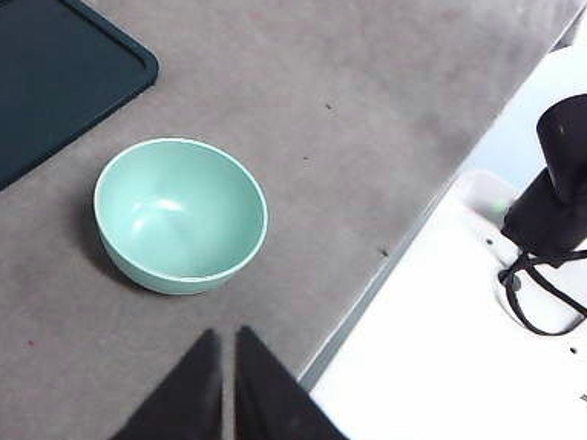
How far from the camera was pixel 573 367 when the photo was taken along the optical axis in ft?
1.822

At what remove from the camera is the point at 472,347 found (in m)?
0.541

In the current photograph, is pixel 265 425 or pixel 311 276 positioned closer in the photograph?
pixel 265 425

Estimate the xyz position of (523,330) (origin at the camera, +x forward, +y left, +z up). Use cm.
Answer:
(56.3, -17.6, -8.4)

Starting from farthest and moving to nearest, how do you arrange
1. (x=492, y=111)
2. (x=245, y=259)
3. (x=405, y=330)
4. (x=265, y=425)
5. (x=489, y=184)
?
(x=492, y=111) → (x=489, y=184) → (x=405, y=330) → (x=245, y=259) → (x=265, y=425)

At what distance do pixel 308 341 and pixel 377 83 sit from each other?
30.3 centimetres

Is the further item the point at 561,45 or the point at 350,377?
the point at 561,45

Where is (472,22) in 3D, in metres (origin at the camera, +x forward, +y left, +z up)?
(0.810, -0.204, 0.227)

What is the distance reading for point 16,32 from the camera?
0.586 m

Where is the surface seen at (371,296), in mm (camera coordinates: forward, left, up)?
(548, -60, -59)

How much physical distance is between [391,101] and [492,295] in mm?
215

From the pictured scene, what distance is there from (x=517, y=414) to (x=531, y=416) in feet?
0.034

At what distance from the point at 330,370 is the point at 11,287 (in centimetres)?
22.6

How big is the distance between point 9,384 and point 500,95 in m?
0.554

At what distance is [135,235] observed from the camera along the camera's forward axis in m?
0.497

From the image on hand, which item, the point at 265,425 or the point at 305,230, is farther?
the point at 305,230

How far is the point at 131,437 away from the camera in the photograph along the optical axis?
86 mm

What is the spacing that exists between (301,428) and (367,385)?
42.1 cm

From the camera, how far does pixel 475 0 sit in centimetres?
84.0

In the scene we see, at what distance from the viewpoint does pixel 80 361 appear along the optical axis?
44.3 cm

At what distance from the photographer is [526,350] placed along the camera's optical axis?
552 millimetres

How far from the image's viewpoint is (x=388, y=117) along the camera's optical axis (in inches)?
26.44

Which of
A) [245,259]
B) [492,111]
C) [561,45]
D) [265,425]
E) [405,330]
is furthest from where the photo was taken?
[561,45]
